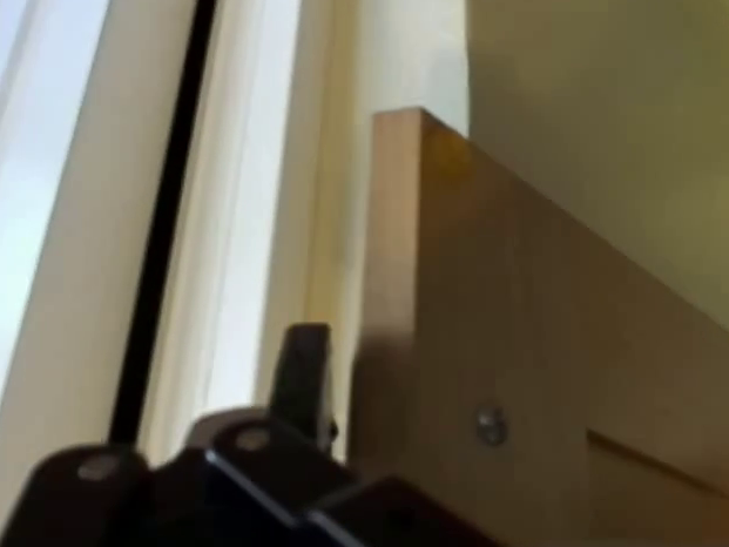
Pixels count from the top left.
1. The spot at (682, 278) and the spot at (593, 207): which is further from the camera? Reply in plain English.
I'd go with the spot at (682, 278).
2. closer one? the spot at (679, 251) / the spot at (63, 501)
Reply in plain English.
The spot at (63, 501) is nearer.
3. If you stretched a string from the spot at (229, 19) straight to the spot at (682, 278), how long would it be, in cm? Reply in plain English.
That's roughly 19.9 cm.
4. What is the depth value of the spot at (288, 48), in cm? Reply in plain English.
Looks like 27.3 cm.
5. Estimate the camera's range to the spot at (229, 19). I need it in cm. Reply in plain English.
The spot at (229, 19) sits about 31.8 cm away.
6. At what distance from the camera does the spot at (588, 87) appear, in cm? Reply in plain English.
About 31.0 cm from the camera.
